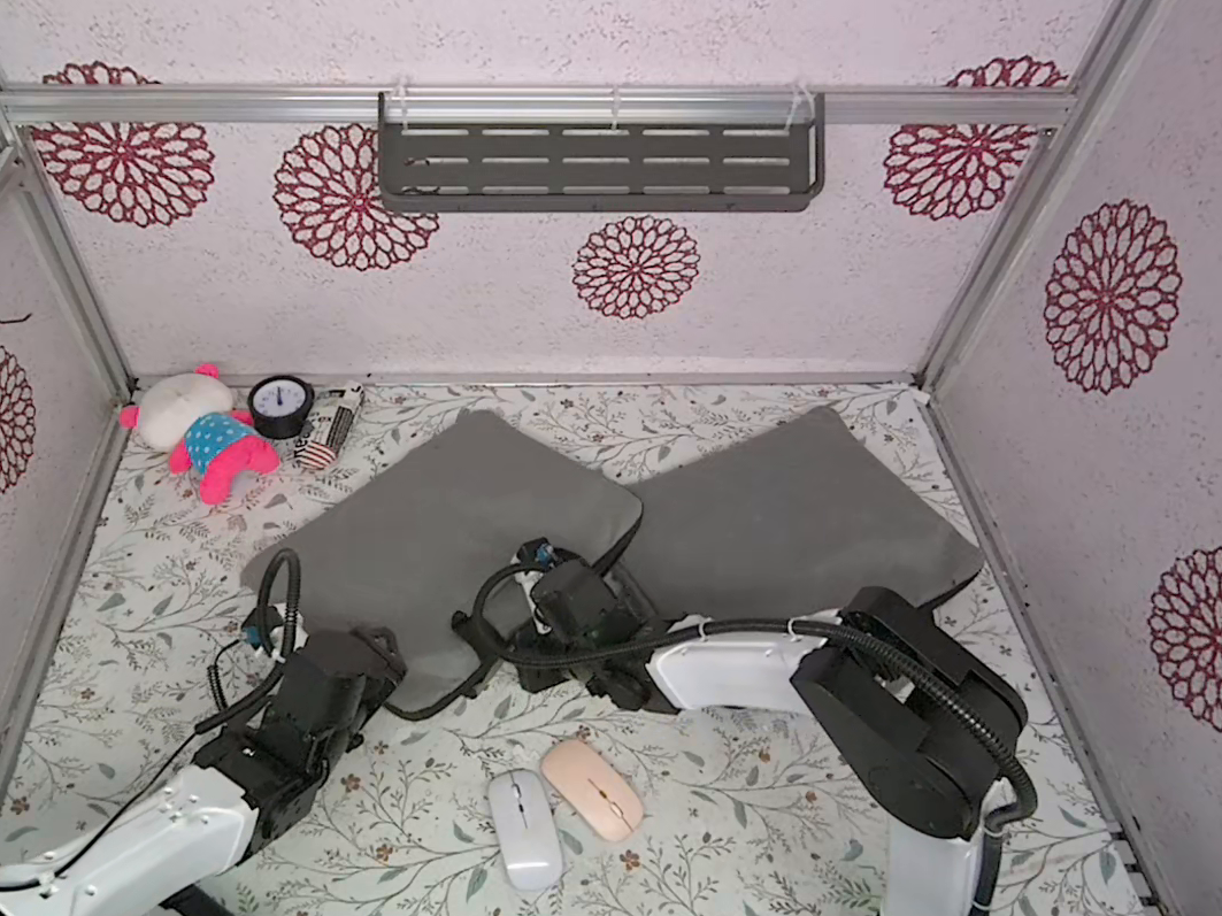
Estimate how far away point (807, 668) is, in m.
0.53
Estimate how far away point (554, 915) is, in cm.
79.8
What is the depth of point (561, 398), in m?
1.22
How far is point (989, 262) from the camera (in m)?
1.10
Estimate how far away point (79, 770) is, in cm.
88.2
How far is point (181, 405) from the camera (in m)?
1.11
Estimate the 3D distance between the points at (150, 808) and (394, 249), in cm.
76.0
